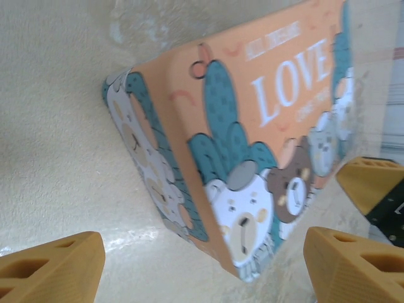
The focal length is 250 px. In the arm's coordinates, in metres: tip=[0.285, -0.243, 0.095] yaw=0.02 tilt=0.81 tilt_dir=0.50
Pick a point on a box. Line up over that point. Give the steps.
Box: pixel (253, 126)
Spot straight below the gripper: (113, 194)
Offset right in the picture ≈ 0.041 m
Offset up in the picture ≈ 0.042 m
Picture right, in the arm's axes = (cos(yaw), sin(yaw)) = (cos(0.02), sin(0.02)) = (1.000, 0.020)
Picture up, in the arm's axes = (-sin(yaw), cos(yaw)) = (-0.020, 1.000)
Move = offset right * picture right + offset up * picture up = 0.041 * (1.000, 0.020) + 0.042 * (-0.020, 1.000) = (0.040, 0.043) m
Target = tip + move = (0.285, -0.243) + (0.040, 0.043) = (0.325, -0.200) m
Length of the move = sqrt(0.040^2 + 0.043^2) = 0.059 m
Lined up before moving (within 0.02 m)? 0.059 >= 0.02, so no
